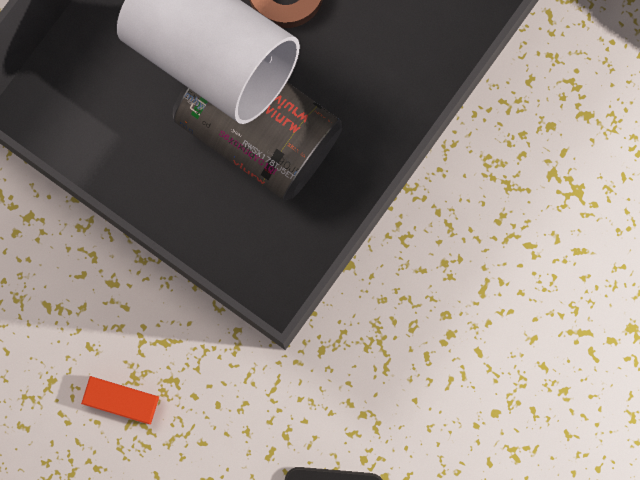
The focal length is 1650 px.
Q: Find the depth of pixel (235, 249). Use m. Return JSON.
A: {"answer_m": 1.27}
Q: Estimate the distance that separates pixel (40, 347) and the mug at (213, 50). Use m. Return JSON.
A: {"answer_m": 0.28}
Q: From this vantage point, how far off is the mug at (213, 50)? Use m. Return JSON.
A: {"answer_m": 1.13}
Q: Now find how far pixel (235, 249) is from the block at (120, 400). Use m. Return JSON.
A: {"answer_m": 0.14}
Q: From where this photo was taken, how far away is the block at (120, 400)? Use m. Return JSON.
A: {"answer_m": 1.24}
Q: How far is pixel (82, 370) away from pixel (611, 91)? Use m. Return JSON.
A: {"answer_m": 0.46}
